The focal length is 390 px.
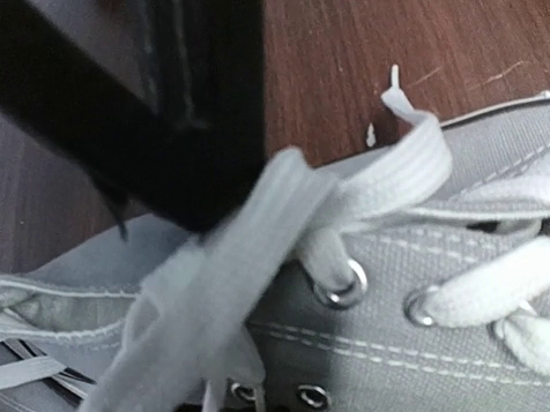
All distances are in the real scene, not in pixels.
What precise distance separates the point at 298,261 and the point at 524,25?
0.438 ft

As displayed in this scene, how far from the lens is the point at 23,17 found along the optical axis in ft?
0.09

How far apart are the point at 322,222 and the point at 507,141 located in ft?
0.19

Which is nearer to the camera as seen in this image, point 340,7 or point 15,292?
point 15,292

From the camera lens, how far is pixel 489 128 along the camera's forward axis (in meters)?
0.09

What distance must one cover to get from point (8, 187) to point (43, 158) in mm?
50

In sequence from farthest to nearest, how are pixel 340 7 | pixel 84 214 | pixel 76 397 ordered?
pixel 84 214 → pixel 340 7 → pixel 76 397

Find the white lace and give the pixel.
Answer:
(227,282)

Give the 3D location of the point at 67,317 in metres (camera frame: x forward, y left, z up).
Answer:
(0.096, 0.059, -0.031)

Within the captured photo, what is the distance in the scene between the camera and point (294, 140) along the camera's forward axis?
14.7 cm

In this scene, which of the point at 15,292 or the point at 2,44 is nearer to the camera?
the point at 2,44

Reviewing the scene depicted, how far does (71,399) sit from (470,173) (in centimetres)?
15.5

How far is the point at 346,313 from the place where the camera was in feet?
0.22

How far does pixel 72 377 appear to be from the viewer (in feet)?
0.47

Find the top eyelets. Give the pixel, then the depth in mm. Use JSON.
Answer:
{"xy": [348, 282], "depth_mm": 64}

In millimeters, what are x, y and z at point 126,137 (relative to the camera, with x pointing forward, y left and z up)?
(42, 17, 8)

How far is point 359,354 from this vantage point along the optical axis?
6.8 cm

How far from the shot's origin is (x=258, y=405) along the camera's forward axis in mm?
83

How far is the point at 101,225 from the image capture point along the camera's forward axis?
0.595ft
